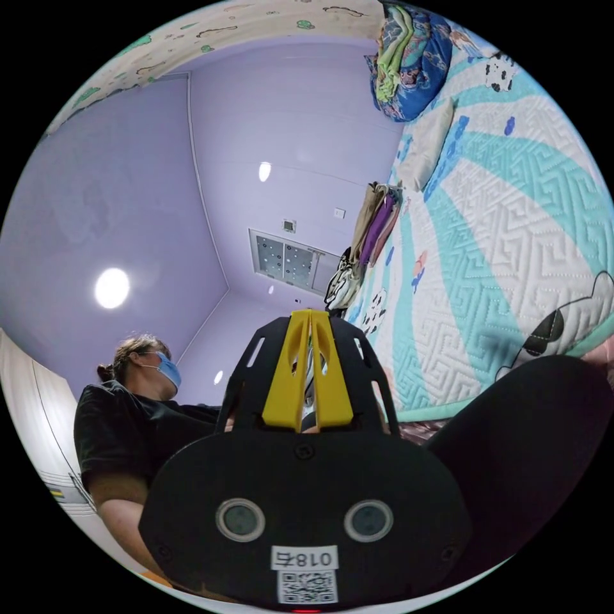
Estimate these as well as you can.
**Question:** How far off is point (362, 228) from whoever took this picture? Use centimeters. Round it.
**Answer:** 71 cm

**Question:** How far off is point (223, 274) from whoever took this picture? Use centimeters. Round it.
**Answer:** 327 cm

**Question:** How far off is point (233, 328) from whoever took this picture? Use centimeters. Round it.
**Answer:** 319 cm

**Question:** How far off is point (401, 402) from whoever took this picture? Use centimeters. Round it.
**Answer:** 23 cm

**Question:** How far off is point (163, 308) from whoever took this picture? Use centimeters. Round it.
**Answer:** 212 cm

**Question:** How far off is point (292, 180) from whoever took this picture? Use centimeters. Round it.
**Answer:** 151 cm

